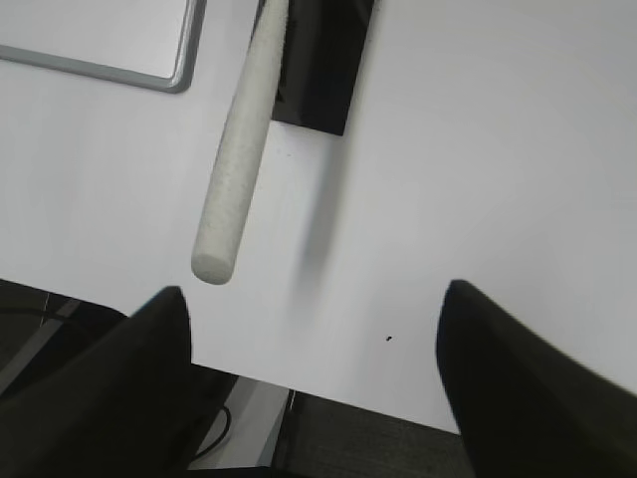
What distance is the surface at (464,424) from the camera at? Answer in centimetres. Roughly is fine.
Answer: ~11 centimetres
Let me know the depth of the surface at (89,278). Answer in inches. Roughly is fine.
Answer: ~14 inches
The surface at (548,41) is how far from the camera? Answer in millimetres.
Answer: ~339 millimetres
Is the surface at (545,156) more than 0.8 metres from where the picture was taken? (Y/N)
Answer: N
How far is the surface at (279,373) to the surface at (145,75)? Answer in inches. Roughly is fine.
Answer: ~9 inches
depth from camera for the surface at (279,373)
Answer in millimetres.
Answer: ~356 millimetres
